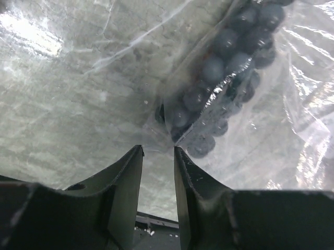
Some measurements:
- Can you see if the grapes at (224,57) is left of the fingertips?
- No.
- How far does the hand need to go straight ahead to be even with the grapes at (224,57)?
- About 4.5 cm.
